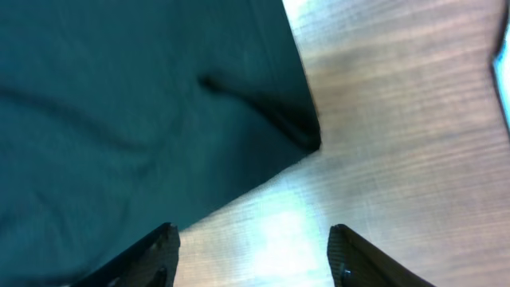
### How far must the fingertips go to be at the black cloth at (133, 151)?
131 millimeters, roughly.

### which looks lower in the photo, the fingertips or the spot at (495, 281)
In the photo, the spot at (495, 281) appears lower than the fingertips.

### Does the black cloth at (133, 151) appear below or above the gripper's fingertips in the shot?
The black cloth at (133, 151) appears above the gripper's fingertips in the shot.

